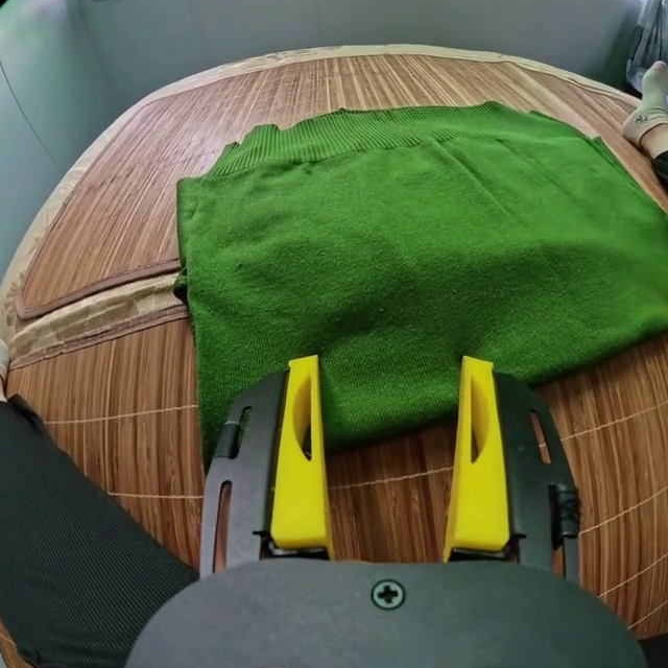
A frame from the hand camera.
the surface at column 192, row 368-the surface at column 400, row 544 closer to camera ... The surface at column 400, row 544
viewer distance to the surface at column 344, row 217 ... 233 mm
the surface at column 257, row 211 depth estimate ... 251 mm
true distance the surface at column 225, row 144 to the surface at column 515, row 262 ... 421 mm
the surface at column 225, row 144 depth estimate ... 381 mm
